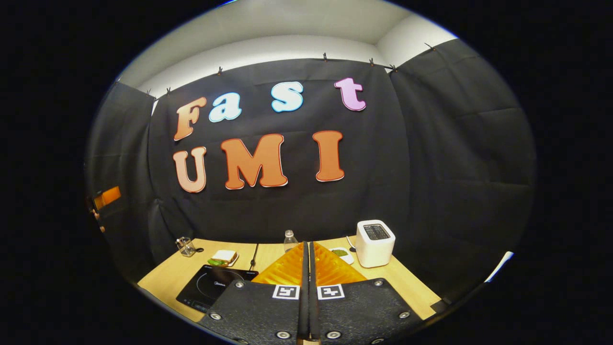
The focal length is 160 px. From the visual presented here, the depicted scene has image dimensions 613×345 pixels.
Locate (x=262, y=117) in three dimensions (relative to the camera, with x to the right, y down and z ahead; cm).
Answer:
(-24.6, -36.9, 76.4)

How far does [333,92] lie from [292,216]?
86.0 cm

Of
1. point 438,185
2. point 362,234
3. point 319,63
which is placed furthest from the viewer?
point 319,63

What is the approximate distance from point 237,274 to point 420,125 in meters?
1.220

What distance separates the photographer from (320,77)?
30.62 inches

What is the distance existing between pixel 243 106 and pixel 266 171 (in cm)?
46.3

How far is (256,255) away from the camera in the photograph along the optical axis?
0.594 meters

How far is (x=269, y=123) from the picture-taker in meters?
0.769

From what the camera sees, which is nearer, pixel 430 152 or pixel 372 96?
pixel 430 152

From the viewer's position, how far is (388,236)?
43.4cm

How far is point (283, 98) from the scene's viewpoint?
0.761 metres

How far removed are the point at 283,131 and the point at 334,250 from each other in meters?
0.712

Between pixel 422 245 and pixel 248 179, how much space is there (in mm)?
1104

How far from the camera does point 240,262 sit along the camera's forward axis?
0.523 meters

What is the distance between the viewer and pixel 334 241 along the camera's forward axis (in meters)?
0.700

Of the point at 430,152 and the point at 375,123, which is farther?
the point at 375,123

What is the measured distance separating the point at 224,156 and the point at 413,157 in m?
1.130

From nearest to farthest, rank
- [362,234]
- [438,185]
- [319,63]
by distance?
1. [362,234]
2. [438,185]
3. [319,63]

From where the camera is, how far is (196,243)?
0.635 meters

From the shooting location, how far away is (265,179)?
79.2cm

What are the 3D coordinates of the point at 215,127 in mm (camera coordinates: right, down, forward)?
(-544, -328, 747)

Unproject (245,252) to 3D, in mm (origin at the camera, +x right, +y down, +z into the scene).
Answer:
(-296, 418, 613)

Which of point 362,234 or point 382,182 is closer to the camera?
point 362,234
